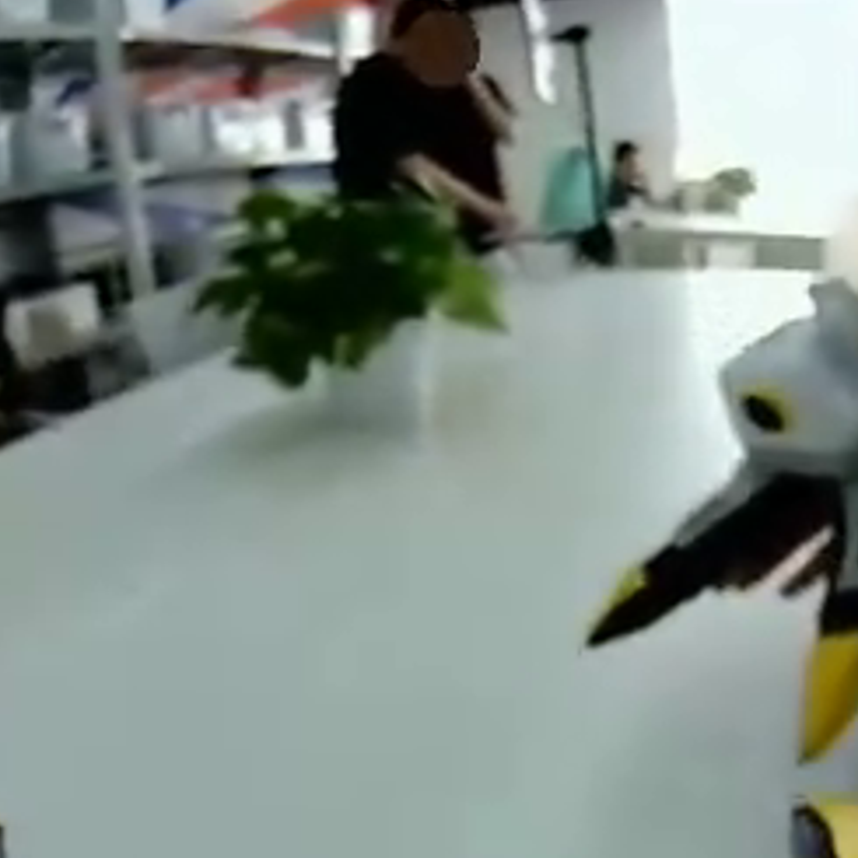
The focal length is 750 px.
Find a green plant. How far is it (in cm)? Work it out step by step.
Location: (323, 278)
Edges: (202, 311), (455, 239)
Apparent size = √((455 − 202)² + (311 − 239)²) = 263 px
Real size ≈ 30.4 cm
Distance from the camera = focal length × real size ÷ apparent size = 750 × 30.4 ÷ 263 = 86.7 cm
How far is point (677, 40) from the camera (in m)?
4.11
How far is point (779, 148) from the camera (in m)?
4.02
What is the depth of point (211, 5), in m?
3.01
